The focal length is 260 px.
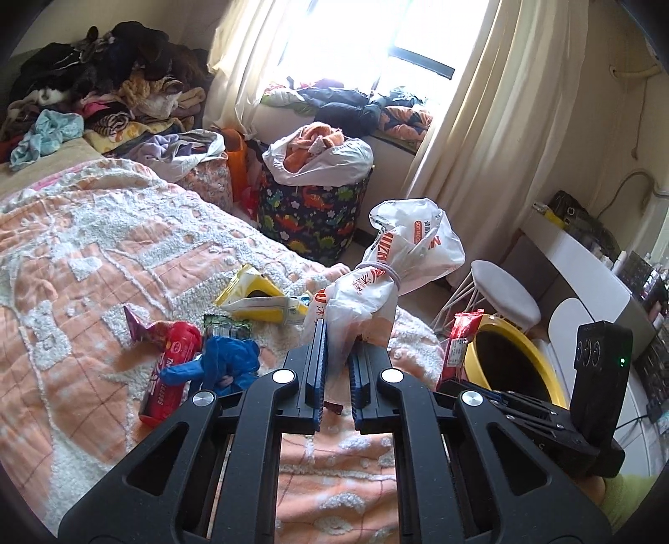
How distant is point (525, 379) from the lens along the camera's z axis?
1.213ft

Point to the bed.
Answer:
[84, 260]

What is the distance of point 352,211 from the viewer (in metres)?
1.223

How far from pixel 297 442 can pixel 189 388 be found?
97mm

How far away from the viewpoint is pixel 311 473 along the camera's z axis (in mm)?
155

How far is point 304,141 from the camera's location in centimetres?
105.6

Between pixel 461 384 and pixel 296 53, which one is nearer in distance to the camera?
pixel 461 384

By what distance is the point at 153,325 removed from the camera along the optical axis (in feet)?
0.586

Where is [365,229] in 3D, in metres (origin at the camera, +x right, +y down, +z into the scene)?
(0.185, -0.215, 1.525)

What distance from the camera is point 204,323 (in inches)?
9.15

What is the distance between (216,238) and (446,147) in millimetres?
1161

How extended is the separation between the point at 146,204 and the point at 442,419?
497 millimetres

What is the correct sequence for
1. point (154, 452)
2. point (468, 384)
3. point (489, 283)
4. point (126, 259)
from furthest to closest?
point (489, 283), point (126, 259), point (468, 384), point (154, 452)

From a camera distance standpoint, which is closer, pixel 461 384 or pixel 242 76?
pixel 461 384

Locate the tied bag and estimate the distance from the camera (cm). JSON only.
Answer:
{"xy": [388, 272], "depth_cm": 12.2}

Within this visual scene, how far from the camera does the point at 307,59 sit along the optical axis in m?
1.734

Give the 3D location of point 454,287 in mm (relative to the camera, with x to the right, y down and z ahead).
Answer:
(703, 125, 1398)

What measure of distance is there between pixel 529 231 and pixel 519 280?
1.147 feet

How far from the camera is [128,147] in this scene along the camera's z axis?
0.945m
